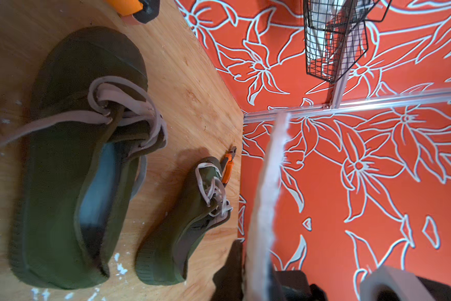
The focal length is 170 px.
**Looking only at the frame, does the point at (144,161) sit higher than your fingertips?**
yes

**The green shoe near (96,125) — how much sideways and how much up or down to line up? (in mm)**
left 137, up 36

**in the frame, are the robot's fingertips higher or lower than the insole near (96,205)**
lower

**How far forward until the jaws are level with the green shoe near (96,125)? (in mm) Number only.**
87

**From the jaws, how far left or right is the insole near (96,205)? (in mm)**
left 147

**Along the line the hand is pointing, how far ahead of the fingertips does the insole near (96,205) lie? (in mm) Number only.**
65

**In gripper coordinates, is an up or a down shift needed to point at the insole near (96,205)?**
down

